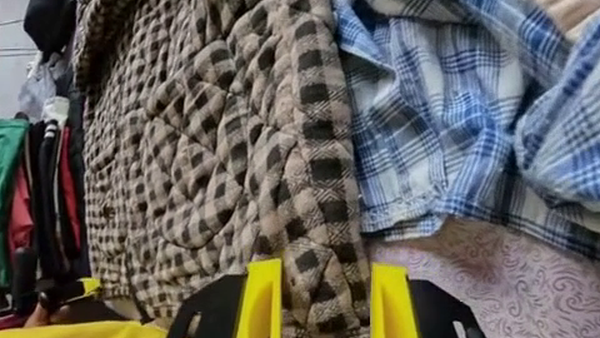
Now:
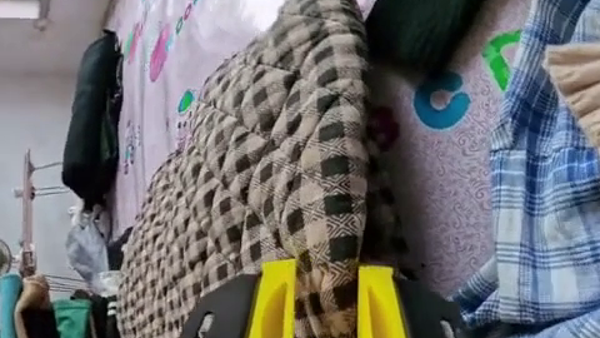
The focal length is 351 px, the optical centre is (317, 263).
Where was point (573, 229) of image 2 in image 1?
out of view
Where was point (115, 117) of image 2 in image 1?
out of view
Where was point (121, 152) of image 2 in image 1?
out of view
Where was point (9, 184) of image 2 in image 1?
out of view
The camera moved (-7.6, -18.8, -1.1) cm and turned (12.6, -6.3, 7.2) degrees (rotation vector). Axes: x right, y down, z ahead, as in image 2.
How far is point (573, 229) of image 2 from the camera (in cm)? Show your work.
In image 1: out of view, so can't triangulate
Depth by eye ≈ 14.0 cm
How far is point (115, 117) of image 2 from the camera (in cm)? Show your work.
In image 1: out of view, so can't triangulate
Depth by eye ≈ 106.8 cm
